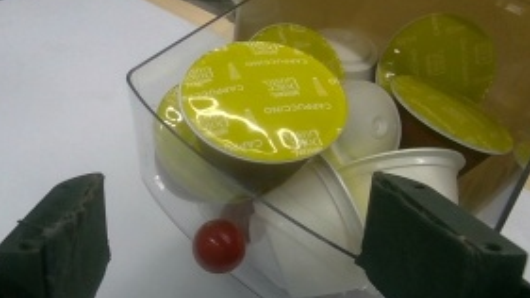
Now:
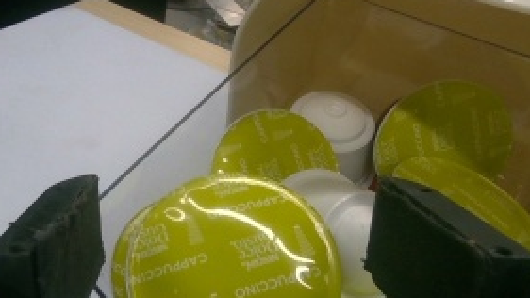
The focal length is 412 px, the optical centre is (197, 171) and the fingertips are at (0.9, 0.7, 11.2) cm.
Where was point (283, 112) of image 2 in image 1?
[303, 28]
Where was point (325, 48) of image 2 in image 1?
out of view
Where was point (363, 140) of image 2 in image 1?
[368, 63]
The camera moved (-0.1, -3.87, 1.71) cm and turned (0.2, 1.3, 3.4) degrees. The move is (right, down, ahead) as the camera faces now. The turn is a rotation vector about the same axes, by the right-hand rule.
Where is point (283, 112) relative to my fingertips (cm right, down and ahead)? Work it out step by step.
Match in image 1: (303, 28)
Lens distortion: small
Without the rotation = (303, 28) rotated by (-0.2, -1.3, -3.4) degrees = (284, 25)
Shift in y = 25 - 112 = -87 px
Pixels from centre = 25 - 171 = -146 px
Depth = (focal length · move down - pixels from centre · move ahead) / shift = (412 · (-3.87) - (-146) · 1.71) / (-87) = (-1594.44 - (-249.66)) / (-87) = -1344.78 / (-87) = 15.5 cm
Right of the camera = (x - centre x) · depth / focal length = (283 - 197) · 15.5 / 412 = 3.2 cm
Down from the camera = (y - centre y) · depth / focal length = (112 - 171) · 15.5 / 412 = -2.2 cm
From the fingertips = (right, down, depth) - fingertips = (3.2, -2.2, 15.5) - (0.9, 0.7, 11.2) = (2.3, -2.9, 4.3) cm
Between the fingers? no
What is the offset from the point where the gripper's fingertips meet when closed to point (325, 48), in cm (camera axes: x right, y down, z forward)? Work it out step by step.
Match in image 1: out of view, so can't triangulate
Estimated depth ≈ 20.2 cm
Right of the camera = (x - centre x) · depth / focal length = (325 - 197) · 20.2 / 412 = 6.3 cm
Down from the camera = (y - centre y) · depth / focal length = (48 - 171) · 20.2 / 412 = -6.0 cm
From the fingertips = (right, down, depth) - fingertips = (6.3, -6.0, 20.2) - (0.9, 0.7, 11.2) = (5.4, -6.7, 9.0) cm
Between the fingers? no
